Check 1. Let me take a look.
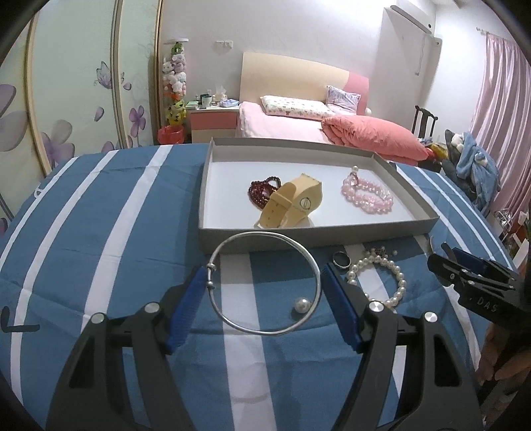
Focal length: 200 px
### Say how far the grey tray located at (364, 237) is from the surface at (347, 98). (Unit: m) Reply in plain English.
Around 2.215 metres.

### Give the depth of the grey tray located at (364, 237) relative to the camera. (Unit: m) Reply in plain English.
0.206 metres from the camera.

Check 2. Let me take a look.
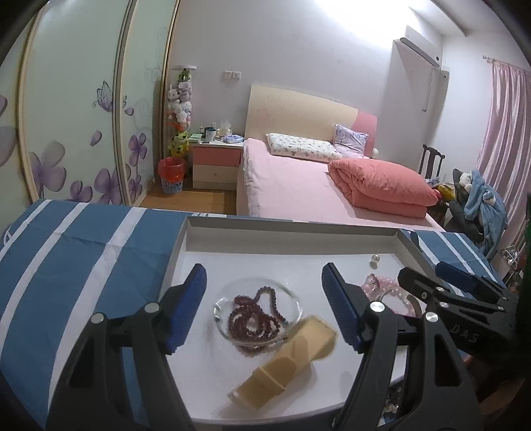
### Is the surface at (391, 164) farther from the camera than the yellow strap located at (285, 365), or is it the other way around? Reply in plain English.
The farther one is the surface at (391, 164).

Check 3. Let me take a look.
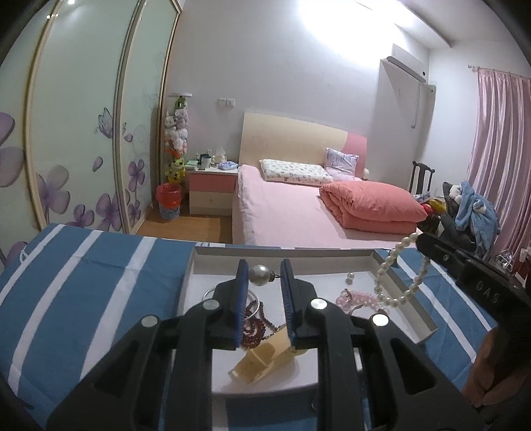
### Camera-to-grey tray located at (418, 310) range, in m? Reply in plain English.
It's about 0.218 metres away.

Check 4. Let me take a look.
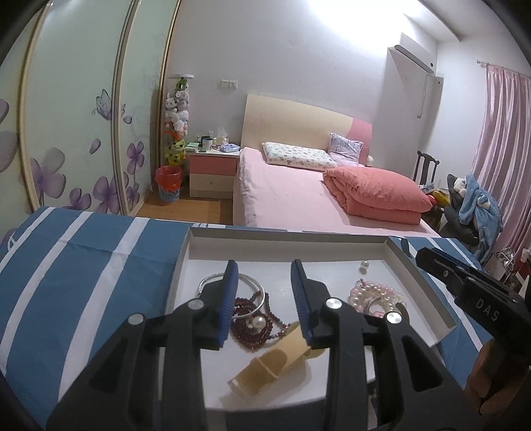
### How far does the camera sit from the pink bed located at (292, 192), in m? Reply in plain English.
I'd say 1.253 metres.

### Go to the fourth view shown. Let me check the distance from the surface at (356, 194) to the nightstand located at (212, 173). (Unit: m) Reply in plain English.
They're about 1.258 metres apart.

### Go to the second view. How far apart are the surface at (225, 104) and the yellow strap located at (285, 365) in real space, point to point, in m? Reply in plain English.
Just about 2.092 metres.

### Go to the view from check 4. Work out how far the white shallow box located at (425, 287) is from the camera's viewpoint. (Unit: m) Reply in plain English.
About 0.214 metres from the camera.

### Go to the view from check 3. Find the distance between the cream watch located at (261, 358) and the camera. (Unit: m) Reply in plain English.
I'd estimate 0.138 metres.

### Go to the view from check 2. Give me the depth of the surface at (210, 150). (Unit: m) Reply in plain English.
Estimated at 1.684 metres.

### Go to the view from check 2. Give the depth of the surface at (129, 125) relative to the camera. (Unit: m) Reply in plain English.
Depth: 1.135 metres.

